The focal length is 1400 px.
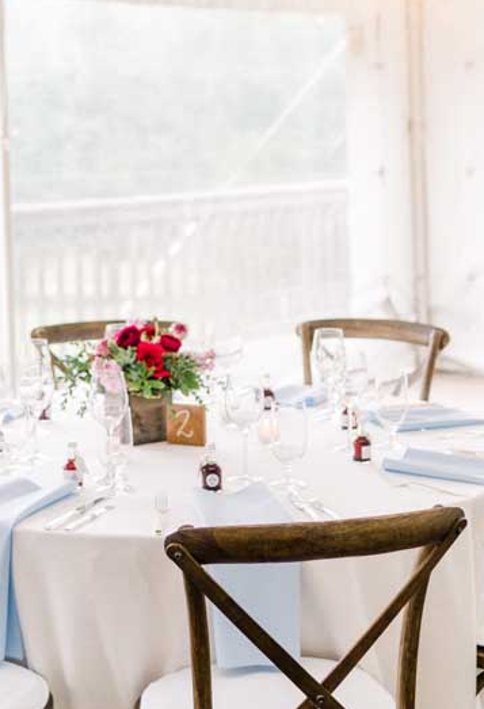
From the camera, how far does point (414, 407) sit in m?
3.54

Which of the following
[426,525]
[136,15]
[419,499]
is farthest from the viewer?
[136,15]

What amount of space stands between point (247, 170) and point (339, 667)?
7321 millimetres

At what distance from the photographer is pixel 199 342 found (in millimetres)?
3473

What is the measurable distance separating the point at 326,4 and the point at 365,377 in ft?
14.6

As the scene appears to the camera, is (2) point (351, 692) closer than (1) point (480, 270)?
Yes

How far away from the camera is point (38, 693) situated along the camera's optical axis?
256 cm

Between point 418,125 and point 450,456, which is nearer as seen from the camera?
point 450,456

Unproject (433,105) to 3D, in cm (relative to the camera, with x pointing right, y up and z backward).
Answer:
(109, 143, -801)

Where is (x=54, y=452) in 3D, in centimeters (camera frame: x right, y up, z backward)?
(-43, -22, -322)

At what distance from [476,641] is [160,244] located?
183 inches

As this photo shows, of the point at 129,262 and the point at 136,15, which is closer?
the point at 129,262

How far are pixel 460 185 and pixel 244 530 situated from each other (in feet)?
20.0

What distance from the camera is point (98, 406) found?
2966 mm

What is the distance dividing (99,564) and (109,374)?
52 centimetres

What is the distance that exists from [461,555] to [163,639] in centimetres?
58

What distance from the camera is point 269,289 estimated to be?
25.5ft

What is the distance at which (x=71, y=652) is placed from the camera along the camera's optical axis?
264 cm

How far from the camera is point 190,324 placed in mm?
7343

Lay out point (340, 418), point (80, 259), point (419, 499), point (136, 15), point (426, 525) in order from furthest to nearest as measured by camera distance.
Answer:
point (136, 15) → point (80, 259) → point (340, 418) → point (419, 499) → point (426, 525)

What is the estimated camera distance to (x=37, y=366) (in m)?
3.41

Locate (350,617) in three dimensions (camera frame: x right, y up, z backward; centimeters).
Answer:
(20, -48, -261)

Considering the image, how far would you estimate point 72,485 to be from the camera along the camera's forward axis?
284 cm
